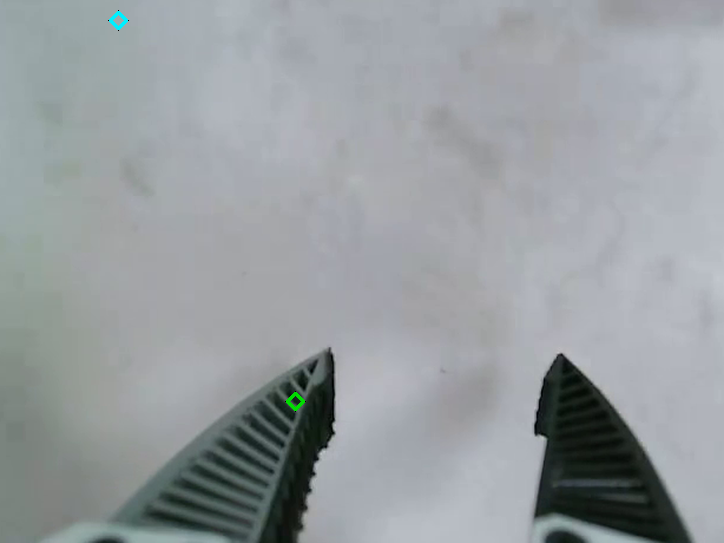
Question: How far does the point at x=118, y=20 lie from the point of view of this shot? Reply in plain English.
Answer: The picture puts the point at x=118, y=20 at a depth of 12.6 centimetres.

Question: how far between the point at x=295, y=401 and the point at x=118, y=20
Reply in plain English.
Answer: The estimated distance from the point at x=118, y=20 to the point at x=295, y=401 is 9.8 centimetres.

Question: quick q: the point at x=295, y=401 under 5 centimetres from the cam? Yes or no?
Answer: No

